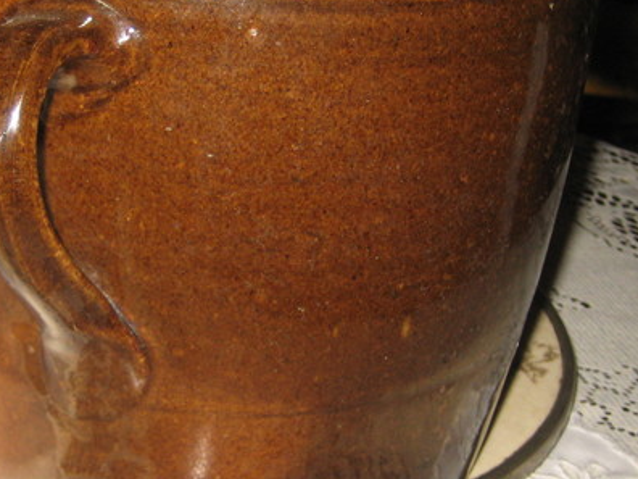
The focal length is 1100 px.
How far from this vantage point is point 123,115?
292 millimetres

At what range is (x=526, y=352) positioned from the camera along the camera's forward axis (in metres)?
0.51

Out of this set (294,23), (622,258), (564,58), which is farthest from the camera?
(622,258)

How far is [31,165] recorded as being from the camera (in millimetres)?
280

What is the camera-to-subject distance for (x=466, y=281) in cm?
34

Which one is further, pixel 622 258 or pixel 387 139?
pixel 622 258

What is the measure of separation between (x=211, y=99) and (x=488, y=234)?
4.0 inches

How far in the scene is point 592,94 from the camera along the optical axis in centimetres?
230

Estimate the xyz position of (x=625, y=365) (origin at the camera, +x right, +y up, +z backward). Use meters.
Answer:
(0.14, -0.06, -0.54)

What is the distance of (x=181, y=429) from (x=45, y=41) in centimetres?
13

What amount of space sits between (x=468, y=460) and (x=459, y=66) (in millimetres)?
172

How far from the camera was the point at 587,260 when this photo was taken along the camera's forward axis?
0.63 m

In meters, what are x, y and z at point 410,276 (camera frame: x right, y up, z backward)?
(0.03, -0.01, -0.33)

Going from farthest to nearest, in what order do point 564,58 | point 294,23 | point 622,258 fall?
point 622,258 > point 564,58 > point 294,23

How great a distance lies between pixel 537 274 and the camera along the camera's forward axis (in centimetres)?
39

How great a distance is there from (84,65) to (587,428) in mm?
296

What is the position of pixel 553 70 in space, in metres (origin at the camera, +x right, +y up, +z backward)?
(0.07, 0.05, -0.33)

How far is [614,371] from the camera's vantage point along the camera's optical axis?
1.75 ft

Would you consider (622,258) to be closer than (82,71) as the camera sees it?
No

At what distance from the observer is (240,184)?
297mm

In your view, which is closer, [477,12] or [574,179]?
[477,12]

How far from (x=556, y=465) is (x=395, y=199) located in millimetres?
195

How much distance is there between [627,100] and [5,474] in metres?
2.07
